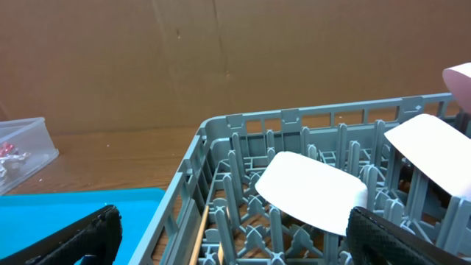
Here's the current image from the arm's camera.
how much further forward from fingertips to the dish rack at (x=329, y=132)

Approx. 29.4 cm.

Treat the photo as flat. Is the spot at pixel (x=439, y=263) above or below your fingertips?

Below.

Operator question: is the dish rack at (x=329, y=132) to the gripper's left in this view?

No.

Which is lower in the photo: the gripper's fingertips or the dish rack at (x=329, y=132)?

The gripper's fingertips.

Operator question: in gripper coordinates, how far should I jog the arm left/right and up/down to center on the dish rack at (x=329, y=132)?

Right by 16.0 cm / down by 9.7 cm.

